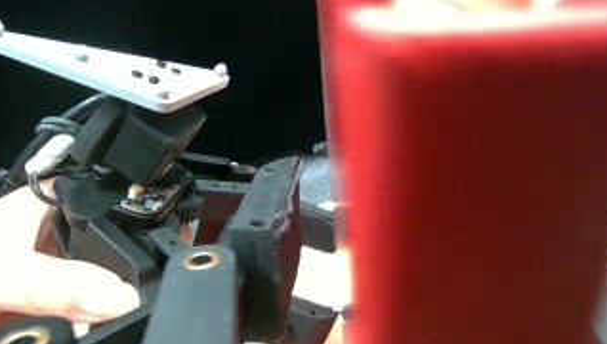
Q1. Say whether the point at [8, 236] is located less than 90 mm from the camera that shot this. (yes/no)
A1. No.

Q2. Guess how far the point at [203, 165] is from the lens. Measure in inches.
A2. 9.4 in.

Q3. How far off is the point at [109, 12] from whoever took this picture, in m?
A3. 1.004 m.

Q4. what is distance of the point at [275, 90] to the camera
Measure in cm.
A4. 139.1 cm.

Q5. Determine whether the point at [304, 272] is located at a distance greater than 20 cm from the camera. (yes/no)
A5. Yes.

